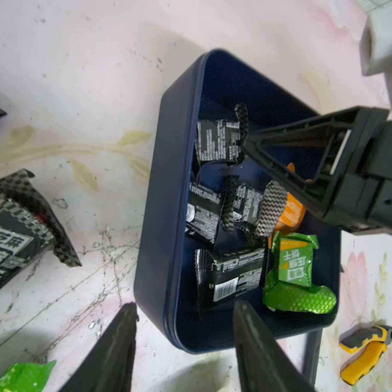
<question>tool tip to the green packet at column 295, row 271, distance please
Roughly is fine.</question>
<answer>approx. 173 mm</answer>
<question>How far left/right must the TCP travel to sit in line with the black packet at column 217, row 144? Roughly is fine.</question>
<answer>26 mm right</answer>
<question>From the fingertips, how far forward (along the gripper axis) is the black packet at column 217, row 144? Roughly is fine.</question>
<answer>approx. 116 mm</answer>
